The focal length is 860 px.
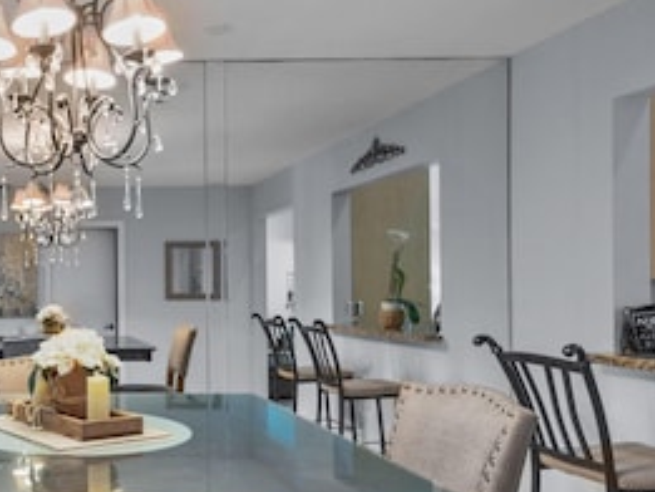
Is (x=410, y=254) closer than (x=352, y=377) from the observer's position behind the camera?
No

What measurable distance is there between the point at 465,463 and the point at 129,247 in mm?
2339

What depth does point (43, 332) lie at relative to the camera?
3.64 metres

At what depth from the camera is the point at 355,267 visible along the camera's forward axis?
16.4 ft

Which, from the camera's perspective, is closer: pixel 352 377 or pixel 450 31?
pixel 450 31

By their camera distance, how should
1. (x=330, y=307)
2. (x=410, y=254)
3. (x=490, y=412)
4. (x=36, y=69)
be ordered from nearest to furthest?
(x=490, y=412)
(x=36, y=69)
(x=330, y=307)
(x=410, y=254)

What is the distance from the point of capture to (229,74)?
13.0 feet

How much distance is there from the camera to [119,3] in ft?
6.86

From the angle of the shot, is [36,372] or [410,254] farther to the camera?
[410,254]

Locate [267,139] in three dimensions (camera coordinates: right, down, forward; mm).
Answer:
(-303, -506, 4217)

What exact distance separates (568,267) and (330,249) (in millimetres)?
1322

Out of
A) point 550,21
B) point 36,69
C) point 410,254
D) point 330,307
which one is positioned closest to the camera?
point 36,69

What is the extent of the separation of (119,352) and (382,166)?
1.76 meters

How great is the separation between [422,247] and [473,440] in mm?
4365

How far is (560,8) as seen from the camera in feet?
11.8

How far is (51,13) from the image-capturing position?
2021 millimetres

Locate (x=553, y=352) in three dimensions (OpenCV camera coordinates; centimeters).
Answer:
(93, 47, 391)

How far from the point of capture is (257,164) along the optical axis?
4.15 m

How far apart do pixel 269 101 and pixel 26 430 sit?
2.41m

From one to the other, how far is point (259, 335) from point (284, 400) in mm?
411

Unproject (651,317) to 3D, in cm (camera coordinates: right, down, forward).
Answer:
(118, 29, 354)

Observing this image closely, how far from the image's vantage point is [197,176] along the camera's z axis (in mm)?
4018

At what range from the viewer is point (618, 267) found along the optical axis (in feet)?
11.8
